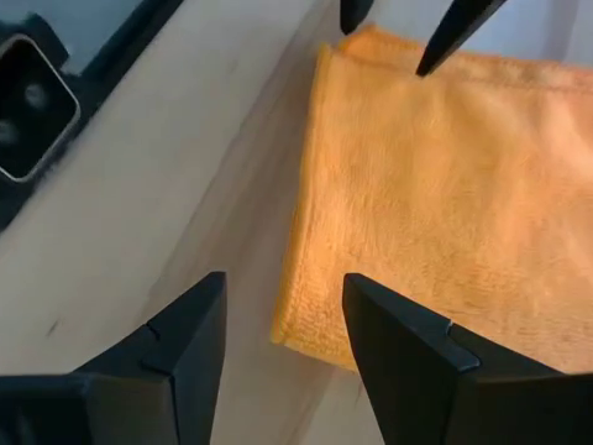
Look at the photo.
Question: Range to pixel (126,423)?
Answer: Roughly 0.04m.

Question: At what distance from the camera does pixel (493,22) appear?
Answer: Roughly 0.21m.

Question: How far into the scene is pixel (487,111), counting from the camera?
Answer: Roughly 0.19m.

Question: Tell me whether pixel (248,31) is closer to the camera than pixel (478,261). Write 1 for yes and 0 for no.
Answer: 0

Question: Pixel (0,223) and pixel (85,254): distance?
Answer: Roughly 0.04m.

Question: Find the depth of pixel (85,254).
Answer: Roughly 0.15m.

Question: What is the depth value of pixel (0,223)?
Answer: Roughly 0.15m.

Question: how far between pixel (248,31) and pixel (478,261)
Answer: Roughly 0.15m.

